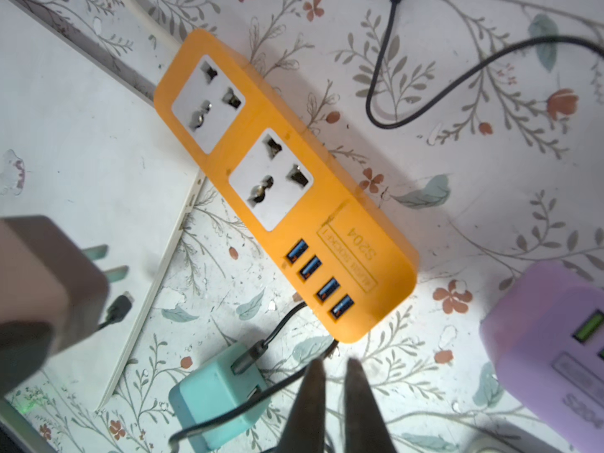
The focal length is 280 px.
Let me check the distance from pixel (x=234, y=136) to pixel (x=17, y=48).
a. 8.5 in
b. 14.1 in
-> a.
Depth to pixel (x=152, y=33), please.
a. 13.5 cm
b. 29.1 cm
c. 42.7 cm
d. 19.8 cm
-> d.
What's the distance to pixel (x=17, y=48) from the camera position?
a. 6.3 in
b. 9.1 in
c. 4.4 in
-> b.
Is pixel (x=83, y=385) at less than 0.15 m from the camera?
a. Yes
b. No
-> b.
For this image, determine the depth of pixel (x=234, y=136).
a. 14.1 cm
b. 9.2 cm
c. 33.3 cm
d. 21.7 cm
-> a.
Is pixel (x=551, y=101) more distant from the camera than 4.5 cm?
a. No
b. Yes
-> b.
